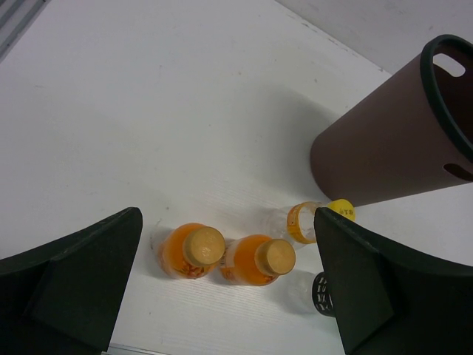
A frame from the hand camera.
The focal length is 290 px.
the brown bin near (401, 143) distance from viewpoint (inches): 13.9
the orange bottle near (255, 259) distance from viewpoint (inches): 12.6
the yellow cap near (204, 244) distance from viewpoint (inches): 11.0
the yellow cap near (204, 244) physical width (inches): 1.6
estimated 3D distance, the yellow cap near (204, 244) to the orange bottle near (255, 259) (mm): 70
